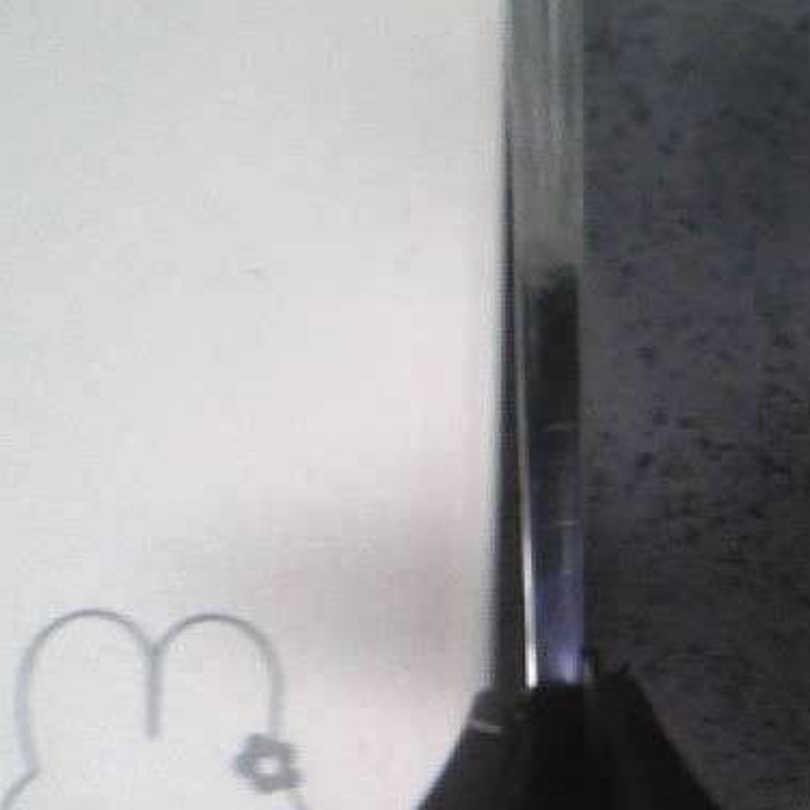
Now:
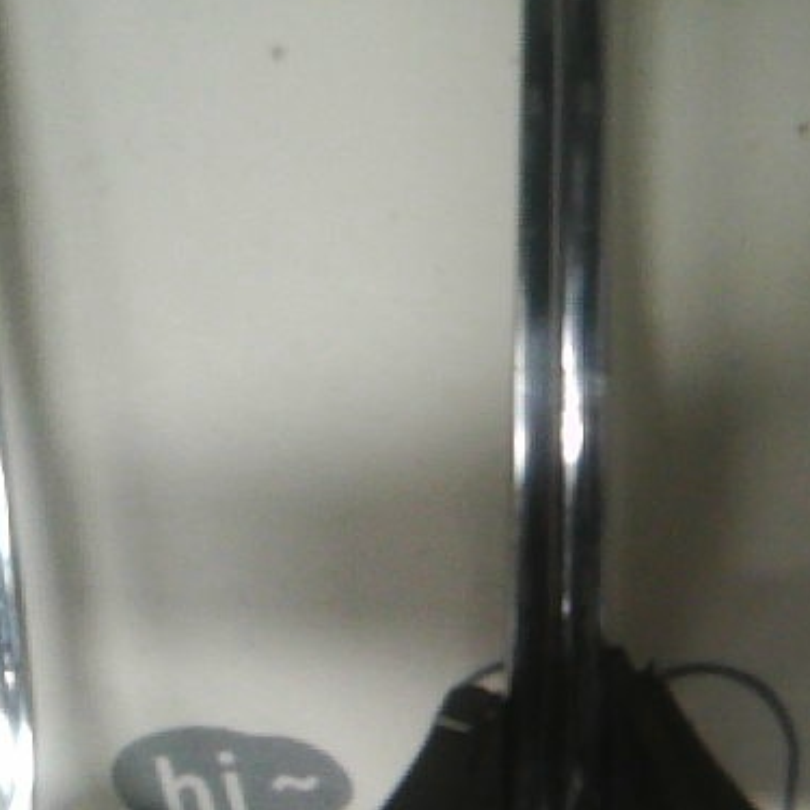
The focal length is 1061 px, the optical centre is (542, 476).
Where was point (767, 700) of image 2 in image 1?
[256, 639]
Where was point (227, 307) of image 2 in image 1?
out of view
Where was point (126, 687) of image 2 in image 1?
out of view
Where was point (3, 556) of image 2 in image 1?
out of view
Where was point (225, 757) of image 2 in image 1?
out of view
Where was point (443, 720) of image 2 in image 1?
on the gripper
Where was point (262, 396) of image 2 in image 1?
out of view
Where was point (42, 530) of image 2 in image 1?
out of view
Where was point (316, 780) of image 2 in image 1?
out of view
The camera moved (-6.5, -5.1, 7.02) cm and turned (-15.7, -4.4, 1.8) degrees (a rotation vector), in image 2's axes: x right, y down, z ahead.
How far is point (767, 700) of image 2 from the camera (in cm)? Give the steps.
In image 1: (256, 639)
Lens distortion: small
With the camera's turn undone = (256, 639) rotated by (15.7, 4.4, -1.8) degrees = (344, 353)
Disparity in x = 344 - 767 = -423 px
Pixels from centre = 344 - 542 = -198 px
Depth = (focal length * move right - pixels from centre * move ahead) / disparity = (1061 * (-6.5) - (-198) * 7.02) / (-423) = (-6896.5 - (-1389.96)) / (-423) = -5506.54 / (-423) = 13.0 cm
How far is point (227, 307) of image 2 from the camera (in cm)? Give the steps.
In image 1: out of view, so can't triangulate
Depth by eye: about 12.3 cm
